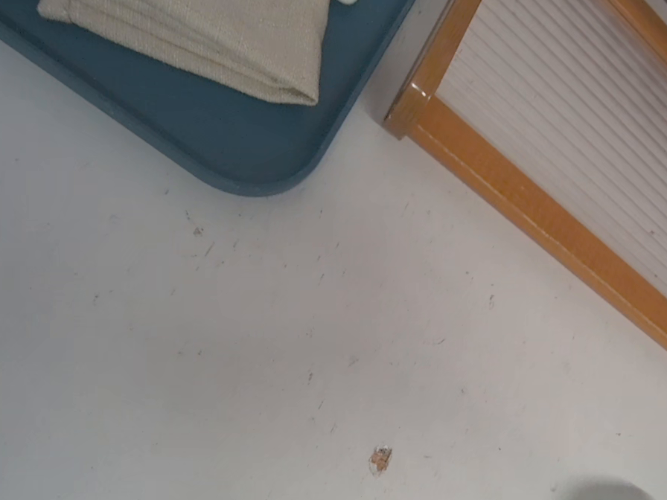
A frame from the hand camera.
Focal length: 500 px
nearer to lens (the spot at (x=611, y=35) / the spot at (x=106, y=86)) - The spot at (x=106, y=86)
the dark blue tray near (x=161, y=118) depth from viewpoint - 22.8 centimetres
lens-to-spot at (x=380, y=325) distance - 23.5 centimetres
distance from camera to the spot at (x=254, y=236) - 22.9 centimetres
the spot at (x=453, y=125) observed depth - 25.3 centimetres
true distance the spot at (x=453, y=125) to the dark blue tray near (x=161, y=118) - 13.3 centimetres
